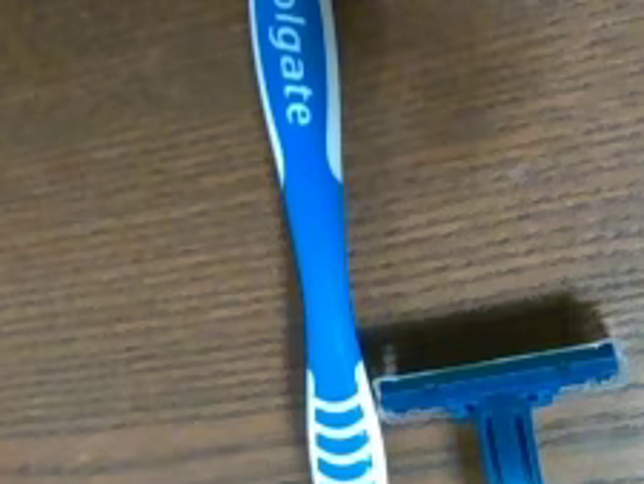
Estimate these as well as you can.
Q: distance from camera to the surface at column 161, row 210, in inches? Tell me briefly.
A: Somewhere near 6.7 inches.
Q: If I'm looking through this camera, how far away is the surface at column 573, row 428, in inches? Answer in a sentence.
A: It's roughly 6.5 inches from the lens.
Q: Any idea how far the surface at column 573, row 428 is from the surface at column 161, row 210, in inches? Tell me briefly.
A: Straight line: 3.3 inches.
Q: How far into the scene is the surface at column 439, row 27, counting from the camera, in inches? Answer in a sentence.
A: That's 6.0 inches.
